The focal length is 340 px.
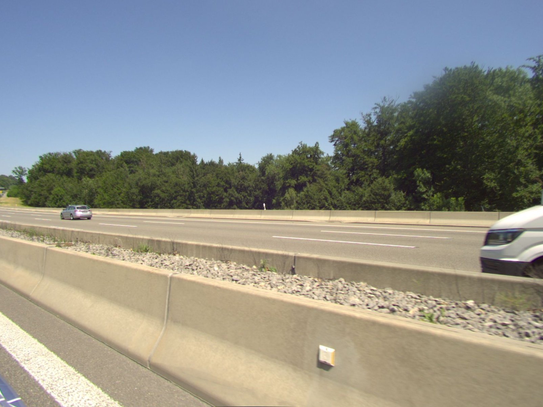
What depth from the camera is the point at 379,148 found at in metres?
65.6

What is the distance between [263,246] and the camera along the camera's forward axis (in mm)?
11644

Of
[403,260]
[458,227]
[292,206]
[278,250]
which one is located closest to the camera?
[403,260]

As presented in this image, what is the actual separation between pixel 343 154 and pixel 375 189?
21480 mm

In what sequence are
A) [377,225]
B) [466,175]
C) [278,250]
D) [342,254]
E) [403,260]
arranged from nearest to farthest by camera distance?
1. [403,260]
2. [342,254]
3. [278,250]
4. [377,225]
5. [466,175]

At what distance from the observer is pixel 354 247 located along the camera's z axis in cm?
1096

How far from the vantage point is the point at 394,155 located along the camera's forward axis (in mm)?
59751

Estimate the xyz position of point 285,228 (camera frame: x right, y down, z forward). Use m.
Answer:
(0.78, 1.41, 19.33)

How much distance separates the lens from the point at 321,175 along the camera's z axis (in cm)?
6690

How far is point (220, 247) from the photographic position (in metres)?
11.3

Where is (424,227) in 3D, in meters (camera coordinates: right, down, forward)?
(8.53, 1.29, 19.34)

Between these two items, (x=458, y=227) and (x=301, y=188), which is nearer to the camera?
(x=458, y=227)

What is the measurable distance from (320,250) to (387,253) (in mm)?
1864

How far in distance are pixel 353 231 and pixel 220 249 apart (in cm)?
878

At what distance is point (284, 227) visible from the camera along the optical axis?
20642 mm

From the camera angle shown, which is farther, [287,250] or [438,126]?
[438,126]

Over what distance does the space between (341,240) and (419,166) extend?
4356 cm

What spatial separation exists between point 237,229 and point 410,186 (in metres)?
40.4

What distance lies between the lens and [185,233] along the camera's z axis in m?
16.9

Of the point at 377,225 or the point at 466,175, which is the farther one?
the point at 466,175

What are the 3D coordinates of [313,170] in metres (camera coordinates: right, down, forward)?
(8.55, -6.66, 69.79)

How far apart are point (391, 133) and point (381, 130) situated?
1.89 meters

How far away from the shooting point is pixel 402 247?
11046 millimetres
